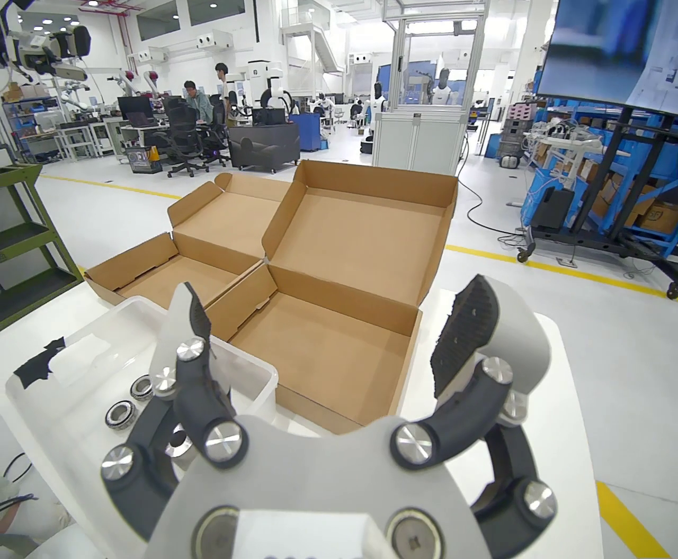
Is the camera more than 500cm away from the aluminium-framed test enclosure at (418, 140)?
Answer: No.
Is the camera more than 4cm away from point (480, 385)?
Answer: Yes.
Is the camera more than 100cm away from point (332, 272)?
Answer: No.
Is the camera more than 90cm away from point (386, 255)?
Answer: No.
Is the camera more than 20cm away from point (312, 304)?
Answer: Yes.
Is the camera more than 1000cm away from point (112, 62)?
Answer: No.
